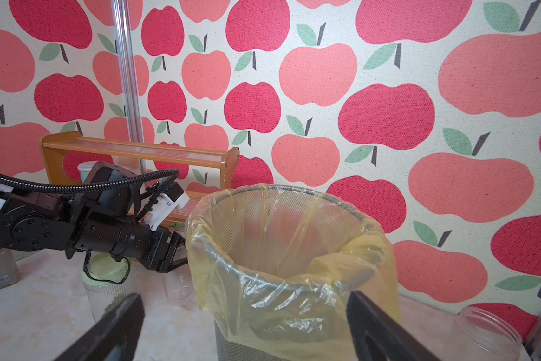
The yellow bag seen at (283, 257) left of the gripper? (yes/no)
No
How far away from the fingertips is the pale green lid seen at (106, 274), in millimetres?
378mm away.
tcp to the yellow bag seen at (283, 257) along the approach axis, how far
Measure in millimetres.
253mm.
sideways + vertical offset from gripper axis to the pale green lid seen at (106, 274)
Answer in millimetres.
Aligning the claw with the pale green lid seen at (106, 274) in the end effector's frame takes 241mm left and 210mm down.
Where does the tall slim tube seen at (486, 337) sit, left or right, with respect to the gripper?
For the tall slim tube seen at (486, 337), it's right.
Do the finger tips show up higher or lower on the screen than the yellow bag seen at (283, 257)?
The finger tips are lower in the frame.
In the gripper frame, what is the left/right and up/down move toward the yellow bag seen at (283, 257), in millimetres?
In gripper coordinates, pointing the fingers straight at the yellow bag seen at (283, 257) calls for a shift of 77mm right and 218mm down.
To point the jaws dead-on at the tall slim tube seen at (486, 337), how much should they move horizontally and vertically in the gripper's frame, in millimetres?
The sideways and vertical offset from the gripper's axis to the tall slim tube seen at (486, 337) is 295mm right and 183mm down.
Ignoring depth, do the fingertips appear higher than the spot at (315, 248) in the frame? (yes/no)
No.
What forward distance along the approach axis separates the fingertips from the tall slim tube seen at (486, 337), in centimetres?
9.4cm along the approach axis.
